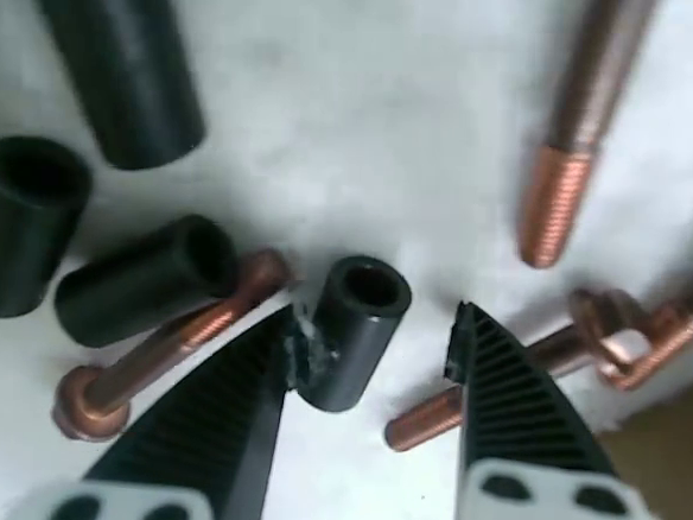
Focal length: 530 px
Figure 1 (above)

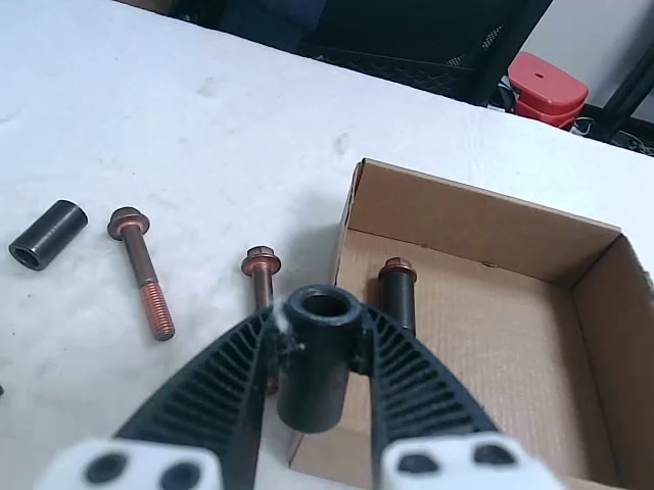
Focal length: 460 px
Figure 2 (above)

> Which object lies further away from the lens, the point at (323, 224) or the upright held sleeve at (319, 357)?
The point at (323, 224)
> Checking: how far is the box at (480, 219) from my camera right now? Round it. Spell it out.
Thirty-two centimetres
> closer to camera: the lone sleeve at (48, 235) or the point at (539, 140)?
The lone sleeve at (48, 235)
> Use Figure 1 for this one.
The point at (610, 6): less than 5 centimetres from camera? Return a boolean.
False
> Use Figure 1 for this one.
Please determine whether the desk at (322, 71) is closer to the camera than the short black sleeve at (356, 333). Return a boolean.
True
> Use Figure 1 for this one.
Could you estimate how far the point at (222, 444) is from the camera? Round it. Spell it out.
Nine centimetres
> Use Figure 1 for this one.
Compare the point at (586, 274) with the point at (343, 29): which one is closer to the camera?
The point at (343, 29)
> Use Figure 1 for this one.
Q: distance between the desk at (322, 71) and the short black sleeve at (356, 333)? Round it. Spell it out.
Six centimetres
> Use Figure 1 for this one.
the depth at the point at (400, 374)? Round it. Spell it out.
Sixteen centimetres
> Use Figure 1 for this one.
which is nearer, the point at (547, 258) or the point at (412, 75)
The point at (412, 75)
